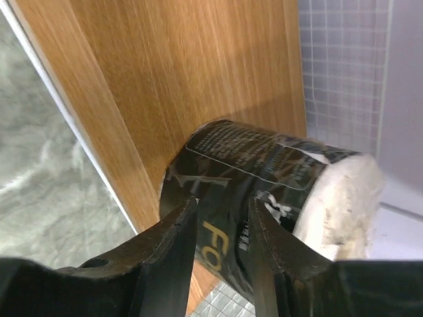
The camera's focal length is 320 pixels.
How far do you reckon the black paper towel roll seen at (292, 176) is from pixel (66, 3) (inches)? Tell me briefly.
About 4.8 in, straight-line.

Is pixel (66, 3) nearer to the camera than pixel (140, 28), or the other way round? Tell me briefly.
Pixel (66, 3).

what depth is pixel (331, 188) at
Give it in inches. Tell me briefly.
Depth: 5.0 in.

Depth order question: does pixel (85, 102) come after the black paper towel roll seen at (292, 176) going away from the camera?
yep

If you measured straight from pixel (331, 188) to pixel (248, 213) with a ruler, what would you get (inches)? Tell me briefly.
approx 1.4 in

